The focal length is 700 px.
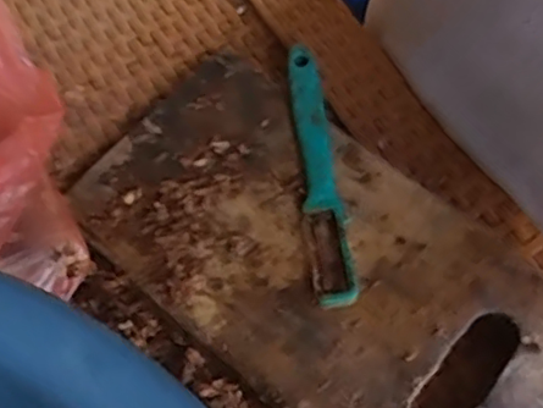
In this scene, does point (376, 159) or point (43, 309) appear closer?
point (43, 309)

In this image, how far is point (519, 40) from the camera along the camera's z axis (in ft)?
1.133

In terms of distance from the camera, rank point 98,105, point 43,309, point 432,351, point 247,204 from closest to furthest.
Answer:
point 43,309
point 432,351
point 247,204
point 98,105

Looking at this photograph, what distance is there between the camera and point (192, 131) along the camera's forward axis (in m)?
0.429

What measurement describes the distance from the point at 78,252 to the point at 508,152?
25.2 cm

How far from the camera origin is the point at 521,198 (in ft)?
1.403

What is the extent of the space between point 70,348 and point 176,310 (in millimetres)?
175

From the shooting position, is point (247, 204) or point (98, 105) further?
point (98, 105)

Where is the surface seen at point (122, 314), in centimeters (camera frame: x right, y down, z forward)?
(-8.3, 6.1, 38.8)

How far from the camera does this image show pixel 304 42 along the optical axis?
487mm

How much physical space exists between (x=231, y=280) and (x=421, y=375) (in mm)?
113

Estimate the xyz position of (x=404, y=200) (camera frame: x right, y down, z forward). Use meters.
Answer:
(0.078, -0.002, 0.413)

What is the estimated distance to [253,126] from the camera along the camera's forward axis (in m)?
0.433

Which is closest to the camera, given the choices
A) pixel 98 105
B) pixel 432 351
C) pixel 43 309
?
pixel 43 309

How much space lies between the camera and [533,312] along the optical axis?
38.4 cm

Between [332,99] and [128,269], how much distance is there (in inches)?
6.88

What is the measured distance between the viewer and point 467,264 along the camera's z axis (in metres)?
0.394

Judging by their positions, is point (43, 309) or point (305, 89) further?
point (305, 89)

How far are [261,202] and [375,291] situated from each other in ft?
0.274

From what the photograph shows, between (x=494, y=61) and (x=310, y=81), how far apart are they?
11.3cm

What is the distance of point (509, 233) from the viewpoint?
42.5 centimetres

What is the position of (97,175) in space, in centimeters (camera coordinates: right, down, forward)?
(-10.5, -1.7, 41.8)

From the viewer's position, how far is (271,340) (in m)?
0.375
